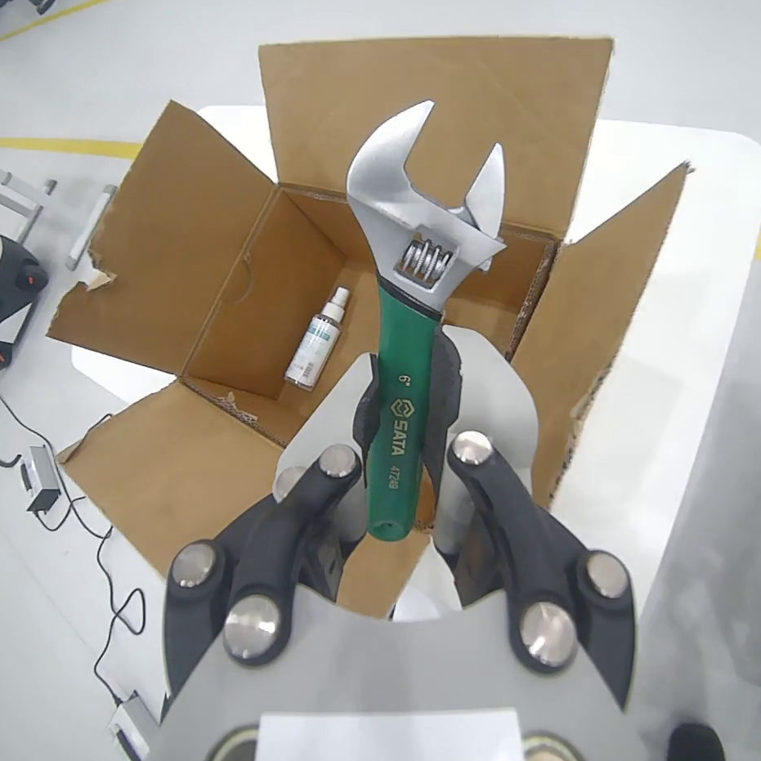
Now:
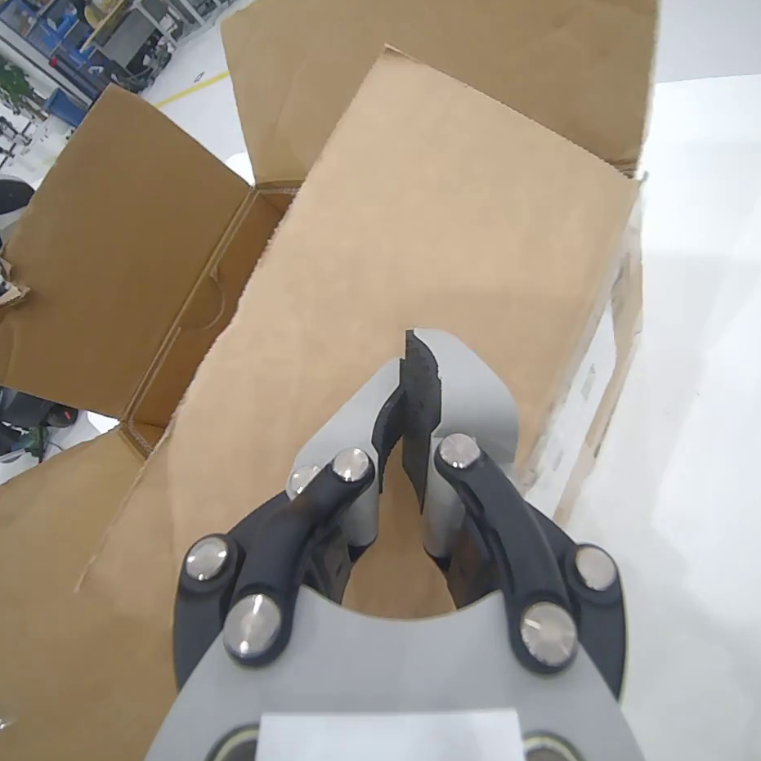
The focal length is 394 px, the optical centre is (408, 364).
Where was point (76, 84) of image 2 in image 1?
out of view
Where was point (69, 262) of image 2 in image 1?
[141, 252]
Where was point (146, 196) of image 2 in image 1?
[197, 195]
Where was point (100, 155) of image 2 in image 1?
[162, 162]
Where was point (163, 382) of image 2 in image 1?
[207, 345]
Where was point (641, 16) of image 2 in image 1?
[579, 159]
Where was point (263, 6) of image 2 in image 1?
[302, 53]
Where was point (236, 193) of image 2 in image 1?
[263, 189]
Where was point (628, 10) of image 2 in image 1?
[573, 153]
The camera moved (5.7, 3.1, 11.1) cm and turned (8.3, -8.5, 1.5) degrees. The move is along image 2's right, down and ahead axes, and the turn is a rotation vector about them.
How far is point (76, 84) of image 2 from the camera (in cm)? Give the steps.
Same point in image 1: out of view, so can't triangulate
Estimated depth: about 436.8 cm
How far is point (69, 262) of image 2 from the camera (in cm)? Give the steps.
Same point in image 1: (141, 252)
Lens distortion: too large to triangulate
Estimated depth: about 26.7 cm
